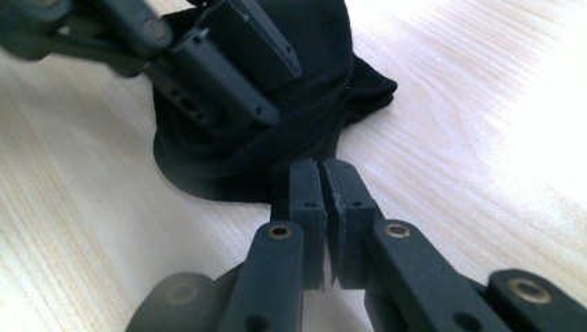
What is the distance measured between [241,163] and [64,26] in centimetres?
5.8

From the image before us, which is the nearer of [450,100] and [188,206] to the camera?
[188,206]

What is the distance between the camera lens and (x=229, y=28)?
0.10m

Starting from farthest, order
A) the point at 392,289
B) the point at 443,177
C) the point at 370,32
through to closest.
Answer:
the point at 370,32, the point at 443,177, the point at 392,289

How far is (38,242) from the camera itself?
0.344 feet

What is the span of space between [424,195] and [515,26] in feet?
0.42

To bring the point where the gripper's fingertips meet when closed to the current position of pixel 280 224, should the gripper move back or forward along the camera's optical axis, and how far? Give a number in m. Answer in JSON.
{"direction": "back", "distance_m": 0.051}

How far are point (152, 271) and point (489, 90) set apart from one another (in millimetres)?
165

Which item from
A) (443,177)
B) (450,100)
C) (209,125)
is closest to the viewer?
(209,125)

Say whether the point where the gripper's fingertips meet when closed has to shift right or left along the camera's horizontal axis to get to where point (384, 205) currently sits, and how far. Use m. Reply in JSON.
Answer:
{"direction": "right", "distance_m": 0.026}

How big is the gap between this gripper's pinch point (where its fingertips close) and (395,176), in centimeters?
3.3

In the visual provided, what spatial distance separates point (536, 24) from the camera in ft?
0.56

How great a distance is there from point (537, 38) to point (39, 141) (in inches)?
9.93

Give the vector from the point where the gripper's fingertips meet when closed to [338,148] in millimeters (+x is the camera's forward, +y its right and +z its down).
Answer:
(11, 10, -13)

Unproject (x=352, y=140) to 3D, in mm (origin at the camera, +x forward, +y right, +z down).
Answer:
(128, 25, -11)

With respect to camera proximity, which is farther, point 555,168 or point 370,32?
point 370,32

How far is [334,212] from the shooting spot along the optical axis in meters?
0.07

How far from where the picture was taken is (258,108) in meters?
0.09

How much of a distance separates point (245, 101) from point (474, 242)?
0.308 ft

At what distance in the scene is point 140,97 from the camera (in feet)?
0.45

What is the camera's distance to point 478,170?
0.12m

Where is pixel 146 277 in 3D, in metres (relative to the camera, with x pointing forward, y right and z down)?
(0.100, -0.049, 0.037)

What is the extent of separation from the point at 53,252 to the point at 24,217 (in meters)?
0.02

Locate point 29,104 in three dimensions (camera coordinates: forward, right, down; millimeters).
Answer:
(135, -119, -28)

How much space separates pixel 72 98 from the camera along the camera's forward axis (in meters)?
0.14

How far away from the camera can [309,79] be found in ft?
0.39

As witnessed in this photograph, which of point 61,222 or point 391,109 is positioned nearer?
point 61,222
